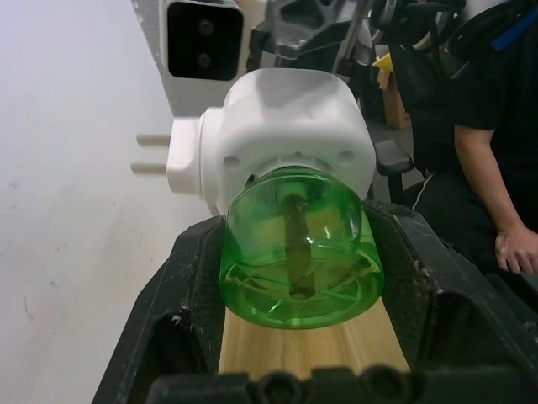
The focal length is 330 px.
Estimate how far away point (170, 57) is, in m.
0.17
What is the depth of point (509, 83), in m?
0.84
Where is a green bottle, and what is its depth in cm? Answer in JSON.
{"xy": [301, 265], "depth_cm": 8.2}
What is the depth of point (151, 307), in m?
0.06
